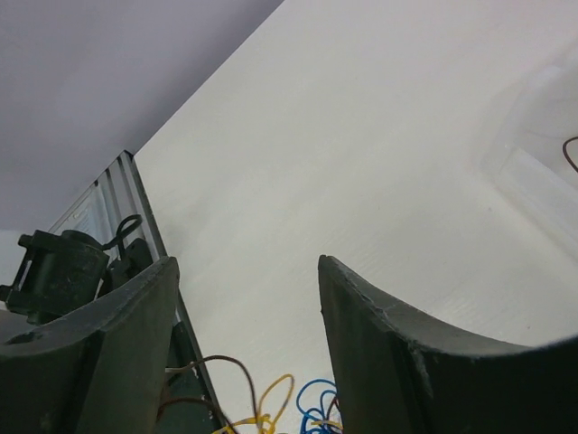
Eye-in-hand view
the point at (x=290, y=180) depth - 406 millimeters
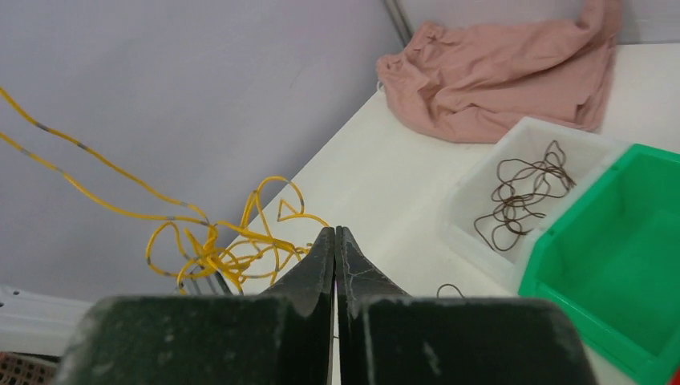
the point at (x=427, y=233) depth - 493 millimeters
